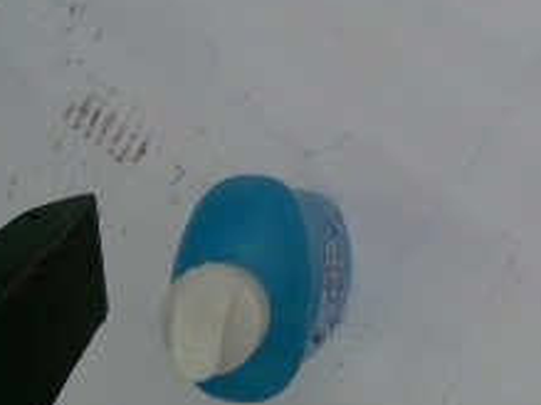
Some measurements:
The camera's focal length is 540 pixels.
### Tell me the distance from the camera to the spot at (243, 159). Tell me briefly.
About 36.6 centimeters.

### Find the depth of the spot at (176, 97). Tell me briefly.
38.0 centimeters.

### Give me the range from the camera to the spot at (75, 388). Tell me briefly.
Depth: 38.6 centimeters.

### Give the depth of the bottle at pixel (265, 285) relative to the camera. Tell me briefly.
Depth: 18.4 centimeters.

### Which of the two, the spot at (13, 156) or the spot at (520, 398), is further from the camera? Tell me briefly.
I think the spot at (13, 156).

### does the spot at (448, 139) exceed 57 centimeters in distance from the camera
no

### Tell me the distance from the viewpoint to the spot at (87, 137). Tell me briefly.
Close to 39.5 centimeters.

